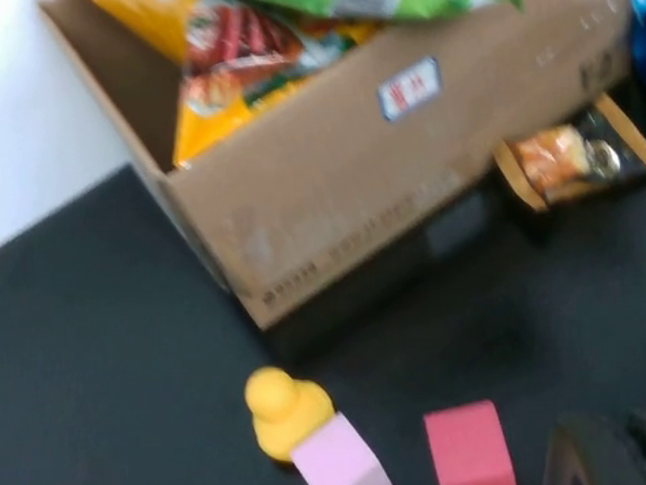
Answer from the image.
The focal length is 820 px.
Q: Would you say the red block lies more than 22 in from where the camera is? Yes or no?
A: no
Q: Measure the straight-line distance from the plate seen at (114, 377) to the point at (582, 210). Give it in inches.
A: I can't answer that: there isn't a plate in the photo.
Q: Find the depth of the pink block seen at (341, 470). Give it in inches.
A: About 16.3 in.
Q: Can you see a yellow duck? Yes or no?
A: yes
